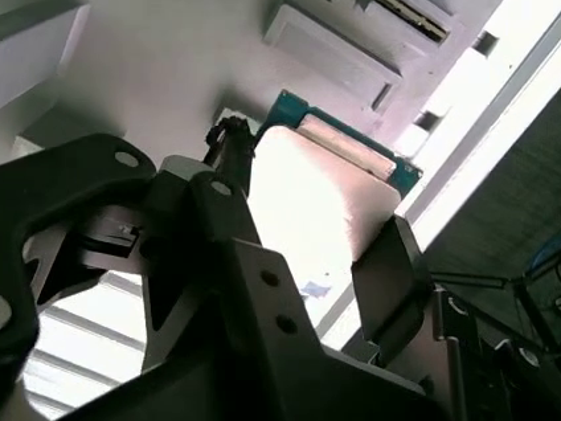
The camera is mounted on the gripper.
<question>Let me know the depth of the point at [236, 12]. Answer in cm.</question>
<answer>21.4 cm</answer>
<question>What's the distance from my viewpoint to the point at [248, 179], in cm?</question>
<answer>12.6 cm</answer>
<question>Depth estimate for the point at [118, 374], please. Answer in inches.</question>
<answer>12.9 in</answer>
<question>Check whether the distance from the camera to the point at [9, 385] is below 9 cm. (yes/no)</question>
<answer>yes</answer>
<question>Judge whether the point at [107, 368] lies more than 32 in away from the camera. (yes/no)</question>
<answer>no</answer>
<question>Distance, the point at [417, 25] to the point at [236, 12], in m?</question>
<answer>0.072 m</answer>
